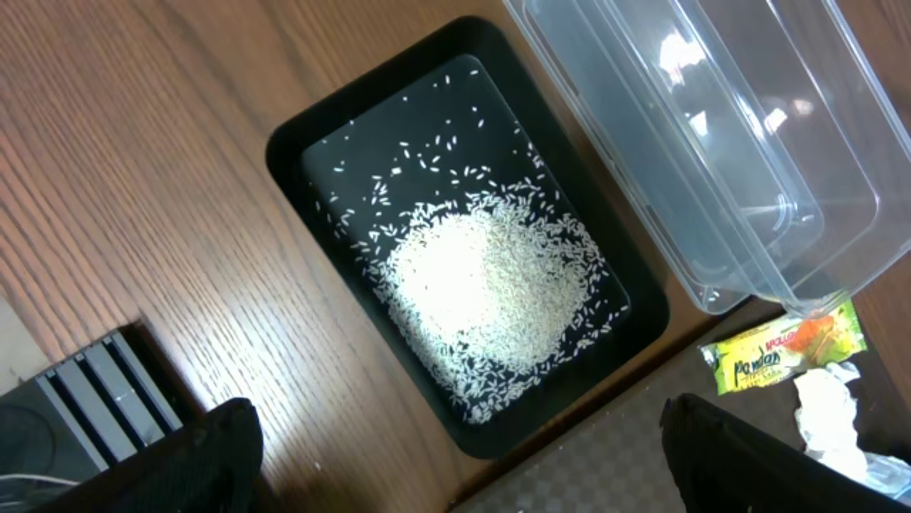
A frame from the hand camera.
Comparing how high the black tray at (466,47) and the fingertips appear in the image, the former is higher.
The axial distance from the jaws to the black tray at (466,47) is 314 millimetres.
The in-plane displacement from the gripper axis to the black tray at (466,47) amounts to 5 millimetres right and 61 millimetres up.
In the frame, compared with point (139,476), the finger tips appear higher.
